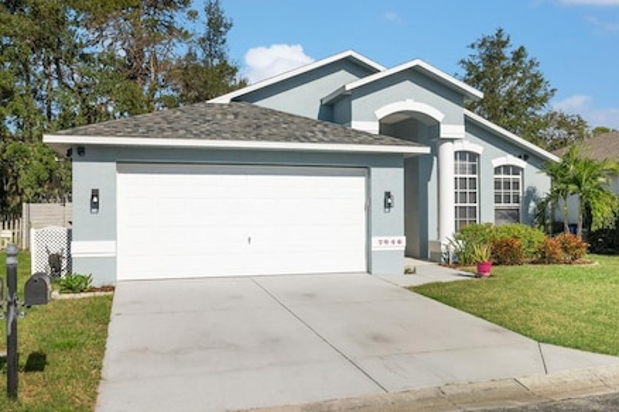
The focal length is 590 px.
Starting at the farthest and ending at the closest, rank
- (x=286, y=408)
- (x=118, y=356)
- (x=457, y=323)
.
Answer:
(x=457, y=323)
(x=118, y=356)
(x=286, y=408)

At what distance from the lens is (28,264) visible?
54.3 feet

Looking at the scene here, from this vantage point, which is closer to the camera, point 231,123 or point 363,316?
point 363,316

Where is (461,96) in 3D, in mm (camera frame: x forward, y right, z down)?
(17053, 4426, -3184)

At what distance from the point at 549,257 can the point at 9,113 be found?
21257 millimetres

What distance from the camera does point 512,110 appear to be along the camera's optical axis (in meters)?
37.6

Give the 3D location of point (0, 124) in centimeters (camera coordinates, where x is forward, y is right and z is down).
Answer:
(2486, -1292, -340)

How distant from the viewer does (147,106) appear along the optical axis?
28.5m

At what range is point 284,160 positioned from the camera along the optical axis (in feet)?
43.1

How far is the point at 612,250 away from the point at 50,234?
1779 centimetres

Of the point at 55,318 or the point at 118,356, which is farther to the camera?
the point at 55,318

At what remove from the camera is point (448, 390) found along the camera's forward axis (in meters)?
5.86

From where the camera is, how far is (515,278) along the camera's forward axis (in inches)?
487

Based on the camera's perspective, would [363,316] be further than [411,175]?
No

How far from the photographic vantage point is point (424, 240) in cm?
1756

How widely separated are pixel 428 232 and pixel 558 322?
29.2 feet

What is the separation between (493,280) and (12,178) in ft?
70.8

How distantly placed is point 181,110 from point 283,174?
387 centimetres

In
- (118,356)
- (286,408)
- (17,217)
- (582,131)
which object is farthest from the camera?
(582,131)

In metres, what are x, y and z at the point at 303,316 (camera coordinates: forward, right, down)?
(9.05, -0.09, 1.70)

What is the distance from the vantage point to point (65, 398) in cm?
542

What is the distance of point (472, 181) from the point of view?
18.6 meters

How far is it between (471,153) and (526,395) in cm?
1359
